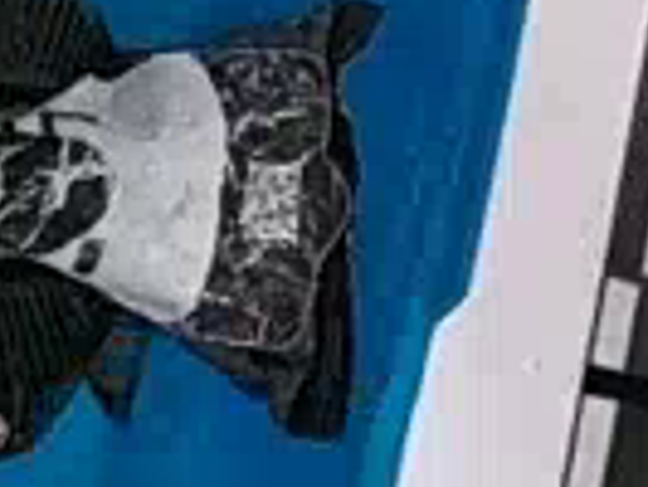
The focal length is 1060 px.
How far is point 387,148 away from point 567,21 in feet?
0.576

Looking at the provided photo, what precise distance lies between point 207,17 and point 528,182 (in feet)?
0.578

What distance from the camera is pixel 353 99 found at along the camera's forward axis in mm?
326

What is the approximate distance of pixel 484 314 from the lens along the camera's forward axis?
435 mm

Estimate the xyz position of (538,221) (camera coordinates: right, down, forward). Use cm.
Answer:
(9.4, -1.0, 45.4)

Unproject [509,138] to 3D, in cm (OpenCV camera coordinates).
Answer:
(7.8, -4.4, 43.7)

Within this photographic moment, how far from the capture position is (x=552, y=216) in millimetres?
461

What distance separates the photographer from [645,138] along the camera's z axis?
1834 millimetres

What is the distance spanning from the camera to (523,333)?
0.454 m

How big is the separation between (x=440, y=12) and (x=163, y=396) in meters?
0.145

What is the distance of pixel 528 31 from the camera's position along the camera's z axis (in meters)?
0.438

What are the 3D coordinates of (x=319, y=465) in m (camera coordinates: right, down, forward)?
(0.000, 0.063, 0.312)

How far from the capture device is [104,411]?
334mm

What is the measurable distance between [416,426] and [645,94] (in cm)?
154.3

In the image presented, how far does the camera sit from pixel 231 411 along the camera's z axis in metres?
0.328

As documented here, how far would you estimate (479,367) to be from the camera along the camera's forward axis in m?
0.438
